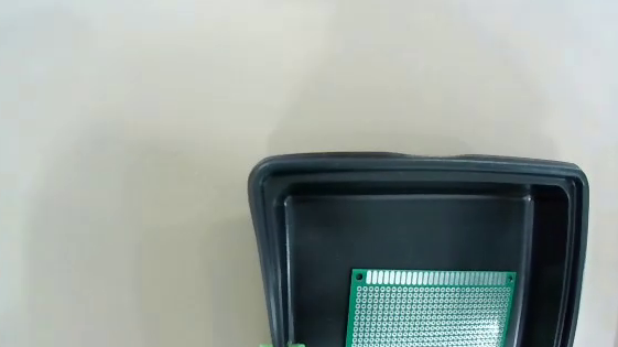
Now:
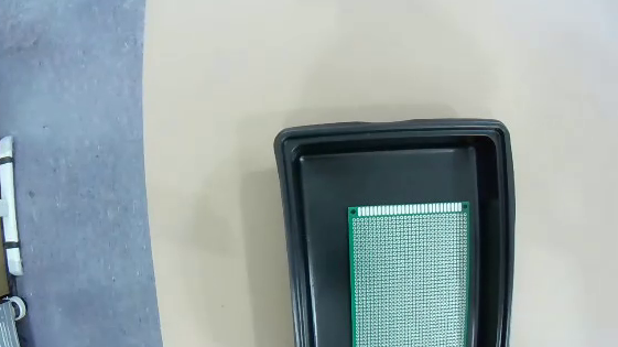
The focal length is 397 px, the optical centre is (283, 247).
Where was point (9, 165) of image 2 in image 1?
out of view
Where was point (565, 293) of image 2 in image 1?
out of view
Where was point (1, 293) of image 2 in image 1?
out of view
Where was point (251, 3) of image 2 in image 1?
out of view
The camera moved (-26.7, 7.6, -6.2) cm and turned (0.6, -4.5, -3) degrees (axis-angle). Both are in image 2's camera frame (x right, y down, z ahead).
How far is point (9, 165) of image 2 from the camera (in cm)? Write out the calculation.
Match in image 1: out of view, so can't triangulate
Depth ≈ 111.5 cm
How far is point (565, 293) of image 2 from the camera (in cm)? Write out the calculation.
Match in image 1: out of view, so can't triangulate
Depth ≈ 24.2 cm
